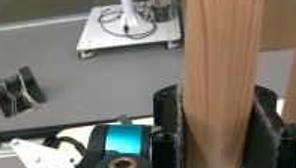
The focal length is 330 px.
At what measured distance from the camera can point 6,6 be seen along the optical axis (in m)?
2.62

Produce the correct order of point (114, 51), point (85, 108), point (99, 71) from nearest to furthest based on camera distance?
point (85, 108), point (99, 71), point (114, 51)

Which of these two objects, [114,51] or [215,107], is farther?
[114,51]

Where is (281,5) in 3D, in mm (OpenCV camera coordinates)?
(745, -439, 1771)

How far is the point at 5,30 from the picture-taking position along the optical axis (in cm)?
270.6

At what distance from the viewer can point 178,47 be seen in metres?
2.10

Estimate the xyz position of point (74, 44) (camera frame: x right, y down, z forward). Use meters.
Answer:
(-0.505, -0.275, 2.351)

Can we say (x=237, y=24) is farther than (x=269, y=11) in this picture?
No

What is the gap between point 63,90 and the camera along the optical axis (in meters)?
1.91

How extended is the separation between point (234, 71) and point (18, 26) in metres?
2.87

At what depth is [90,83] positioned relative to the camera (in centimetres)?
193.5

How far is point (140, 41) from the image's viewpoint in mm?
2092

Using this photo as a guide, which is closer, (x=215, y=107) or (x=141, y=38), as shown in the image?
(x=215, y=107)

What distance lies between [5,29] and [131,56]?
1224 mm

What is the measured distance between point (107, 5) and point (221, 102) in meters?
2.63

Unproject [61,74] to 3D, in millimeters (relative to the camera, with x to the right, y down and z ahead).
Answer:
(-524, -57, 2053)

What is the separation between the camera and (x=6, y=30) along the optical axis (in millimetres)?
2703

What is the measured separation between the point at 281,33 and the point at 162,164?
1986mm

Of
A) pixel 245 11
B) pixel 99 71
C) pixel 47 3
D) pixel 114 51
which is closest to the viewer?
pixel 245 11

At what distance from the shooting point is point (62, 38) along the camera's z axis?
2.45 meters

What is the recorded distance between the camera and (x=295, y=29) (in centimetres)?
185.7

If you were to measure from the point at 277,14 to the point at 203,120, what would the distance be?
1903 mm
